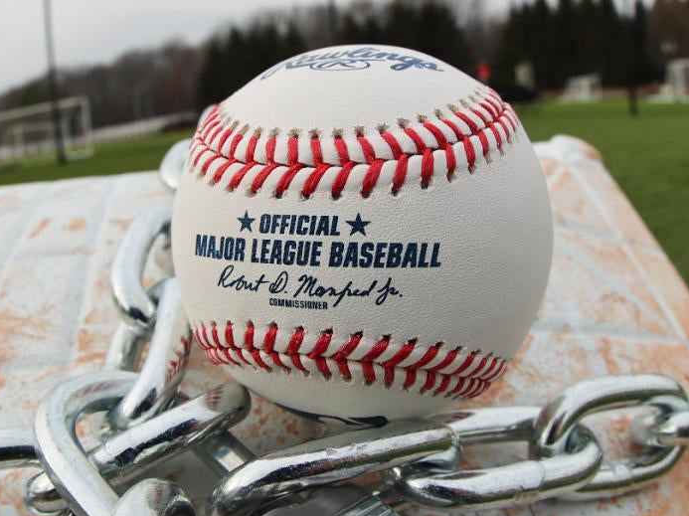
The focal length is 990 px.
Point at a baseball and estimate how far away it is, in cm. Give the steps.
Position in the image: (361, 235)
Opposite edges: (185, 170), (540, 298)
Apparent size = sqrt((540 - 185)**2 + (298 - 170)**2) = 377 px
True size ~ 7.1 cm
Distance = focal length * true size / apparent size = 990 * 7.1 / 377 = 18.6 cm
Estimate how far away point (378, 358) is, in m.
0.186
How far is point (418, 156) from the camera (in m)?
0.183
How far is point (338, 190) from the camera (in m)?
0.180
